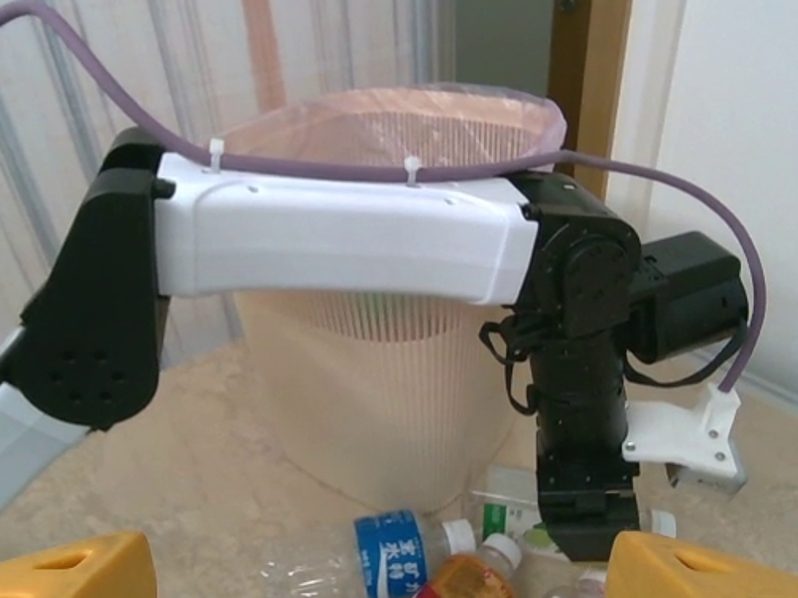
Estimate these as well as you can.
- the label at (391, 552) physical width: 4.6 cm.
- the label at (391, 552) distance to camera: 45.0 cm.
